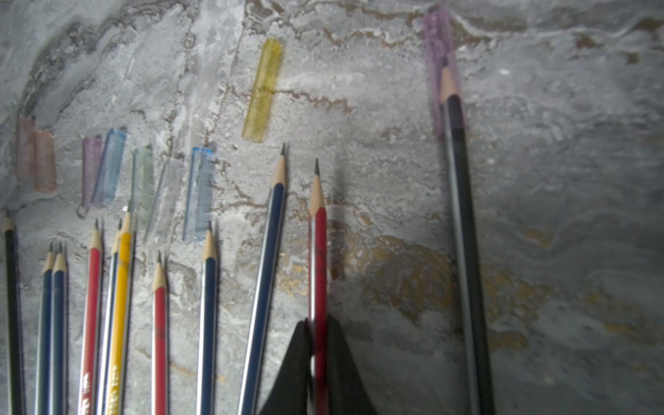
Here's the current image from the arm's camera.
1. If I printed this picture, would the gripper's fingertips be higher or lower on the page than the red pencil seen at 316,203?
In the picture, the gripper's fingertips appear lower than the red pencil seen at 316,203.
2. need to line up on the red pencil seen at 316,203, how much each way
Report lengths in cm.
That's 0.3 cm left and 4.2 cm up.
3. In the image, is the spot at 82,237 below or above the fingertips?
In the image, the spot at 82,237 is above the fingertips.
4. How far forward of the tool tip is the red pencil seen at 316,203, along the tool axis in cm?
2.8 cm ahead.
